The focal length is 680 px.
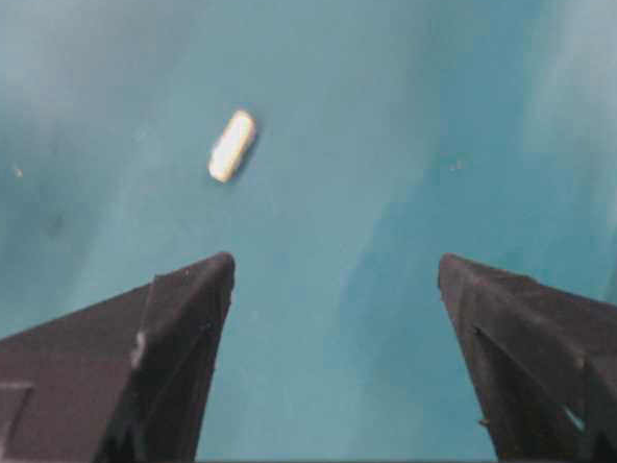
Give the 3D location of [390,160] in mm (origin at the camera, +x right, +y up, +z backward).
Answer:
(30, 26, -251)

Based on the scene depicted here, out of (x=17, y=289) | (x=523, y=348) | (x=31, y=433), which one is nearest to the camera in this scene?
(x=31, y=433)

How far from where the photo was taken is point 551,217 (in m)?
0.26

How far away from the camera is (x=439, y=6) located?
0.861ft

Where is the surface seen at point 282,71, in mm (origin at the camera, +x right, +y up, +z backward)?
(-9, 59, -251)

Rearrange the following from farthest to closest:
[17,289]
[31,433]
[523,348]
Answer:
1. [17,289]
2. [523,348]
3. [31,433]

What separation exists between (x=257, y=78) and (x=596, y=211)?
13.7cm

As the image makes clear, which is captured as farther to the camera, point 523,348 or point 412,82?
point 412,82

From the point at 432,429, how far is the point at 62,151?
16.3 cm

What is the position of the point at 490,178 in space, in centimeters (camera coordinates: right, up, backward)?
(6.8, 2.0, -25.5)

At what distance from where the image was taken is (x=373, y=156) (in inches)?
9.87

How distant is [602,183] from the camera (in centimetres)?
26.1

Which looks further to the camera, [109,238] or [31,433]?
[109,238]

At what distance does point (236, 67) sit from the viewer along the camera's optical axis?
0.25 metres

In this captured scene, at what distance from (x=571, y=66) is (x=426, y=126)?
0.212 ft

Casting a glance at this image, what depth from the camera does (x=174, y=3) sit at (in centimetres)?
24.9

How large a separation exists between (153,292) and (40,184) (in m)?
0.13

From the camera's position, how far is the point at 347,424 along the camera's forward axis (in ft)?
0.78

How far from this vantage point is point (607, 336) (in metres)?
0.10

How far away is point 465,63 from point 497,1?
0.03m

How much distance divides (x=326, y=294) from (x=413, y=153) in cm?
6.2

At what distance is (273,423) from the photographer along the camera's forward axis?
0.23 m

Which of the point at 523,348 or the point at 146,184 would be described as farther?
the point at 146,184
